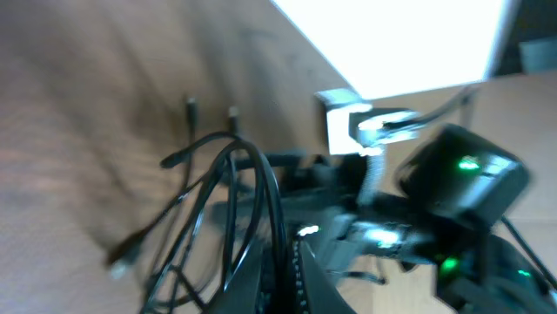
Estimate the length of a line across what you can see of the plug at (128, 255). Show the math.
Actual size ~ 2.2 cm
Opposite edges: (118, 245), (135, 262)
Apparent size = sqrt((135 - 118)**2 + (262 - 245)**2) = 24 px
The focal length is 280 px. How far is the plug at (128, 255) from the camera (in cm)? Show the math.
Depth = focal length * actual size / apparent size = 280 * 2.2 / 24 = 25.7 cm
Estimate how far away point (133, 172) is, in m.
0.257
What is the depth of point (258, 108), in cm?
43.9
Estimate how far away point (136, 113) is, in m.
0.263
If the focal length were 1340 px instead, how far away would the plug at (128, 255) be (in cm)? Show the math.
Depth = focal length * actual size / apparent size = 1340 * 2.2 / 24 = 122.8 cm
